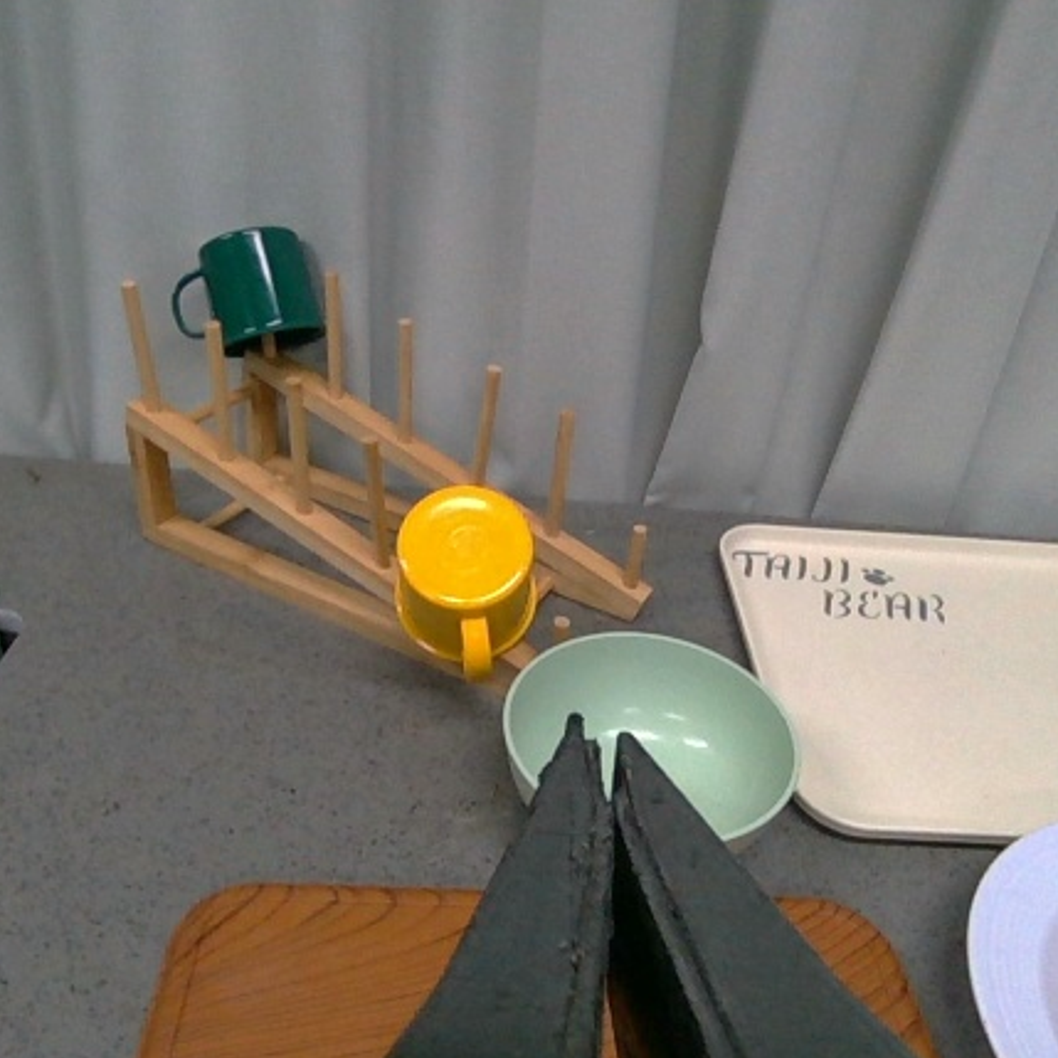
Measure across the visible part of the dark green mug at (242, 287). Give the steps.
Actual span ≈ 6.9 cm
Endpoints: (233, 233), (252, 340)
Apparent span = √((252 − 233)² + (340 − 233)²) = 109 px
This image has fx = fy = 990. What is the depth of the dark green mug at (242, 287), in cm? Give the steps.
Depth = focal length × actual span / apparent span = 990 × 6.9 / 109 = 62.7 cm
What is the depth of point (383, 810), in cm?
47.9
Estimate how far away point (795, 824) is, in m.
0.490
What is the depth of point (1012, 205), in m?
0.598
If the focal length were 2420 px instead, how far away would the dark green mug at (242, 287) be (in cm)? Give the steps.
Depth = focal length × actual span / apparent span = 2420 × 6.9 / 109 = 153.2 cm
